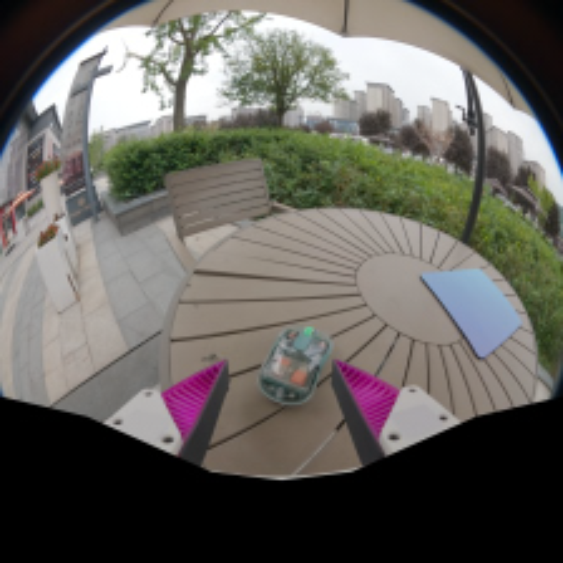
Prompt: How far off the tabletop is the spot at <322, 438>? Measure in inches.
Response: 0.0

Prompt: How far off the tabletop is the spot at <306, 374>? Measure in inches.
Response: 0.8

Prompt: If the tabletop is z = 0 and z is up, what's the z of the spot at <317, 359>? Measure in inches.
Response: 0.6

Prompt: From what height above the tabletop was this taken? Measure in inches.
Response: 8.2

